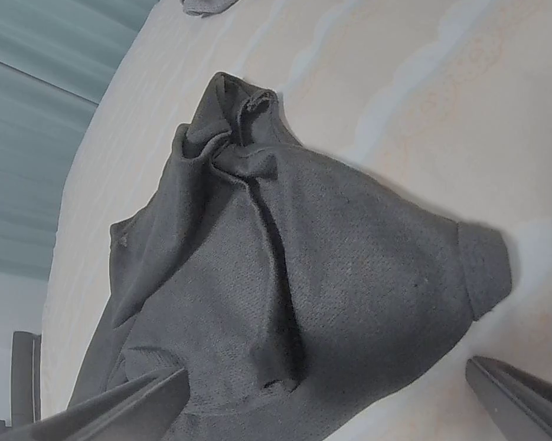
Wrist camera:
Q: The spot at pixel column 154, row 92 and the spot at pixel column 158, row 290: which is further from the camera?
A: The spot at pixel column 154, row 92
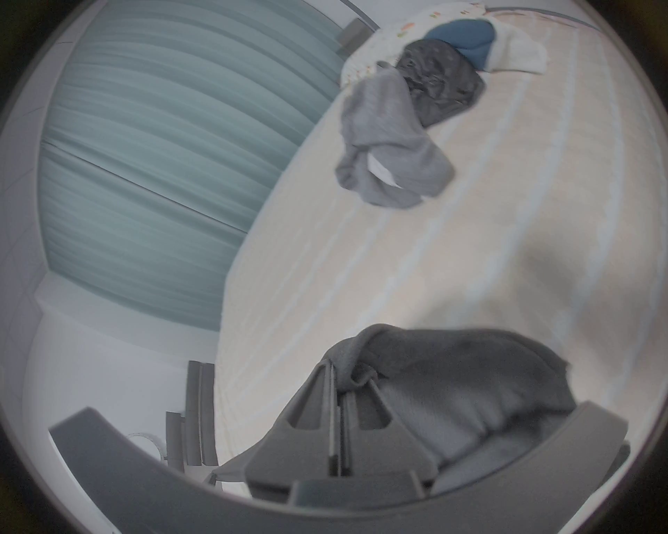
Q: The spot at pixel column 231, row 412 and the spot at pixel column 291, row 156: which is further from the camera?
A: The spot at pixel column 291, row 156
